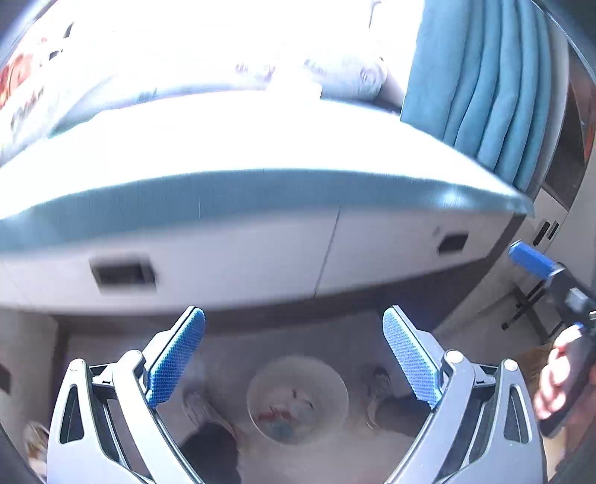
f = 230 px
Of pixel (x=170, y=378) and pixel (x=199, y=145), the camera is closer to pixel (x=170, y=378).
Along the camera's viewing axis, pixel (x=452, y=301) is 56 cm out.
From the camera's viewpoint, the farther of pixel (x=361, y=422) and pixel (x=405, y=289) is pixel (x=405, y=289).
Pixel (x=380, y=207) appears at a camera distance of 17 cm.
Pixel (x=424, y=161) is at a depth of 22 cm.
